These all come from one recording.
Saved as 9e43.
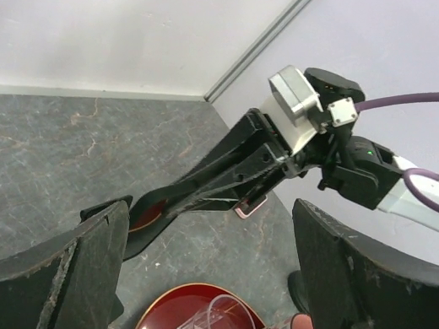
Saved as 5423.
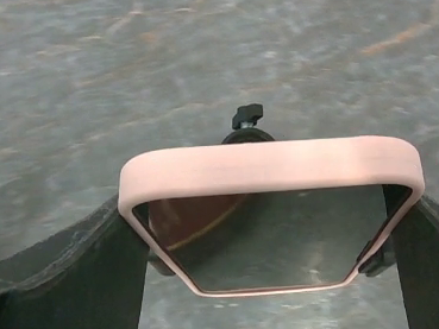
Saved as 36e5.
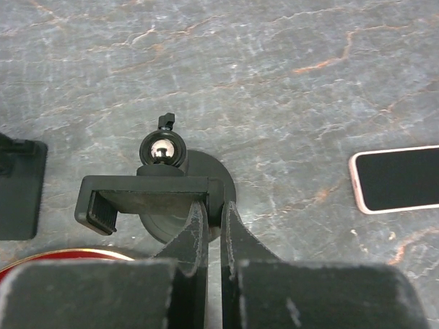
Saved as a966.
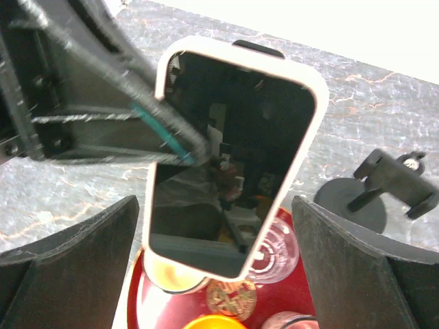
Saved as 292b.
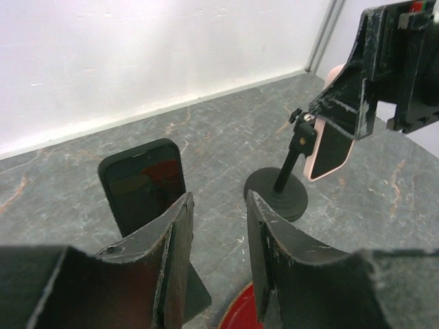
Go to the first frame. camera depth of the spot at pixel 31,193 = 44.8cm
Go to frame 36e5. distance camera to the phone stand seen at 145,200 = 14.3cm
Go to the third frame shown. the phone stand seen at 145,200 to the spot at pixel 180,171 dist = 2.4cm
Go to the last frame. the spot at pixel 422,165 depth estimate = 58.2cm
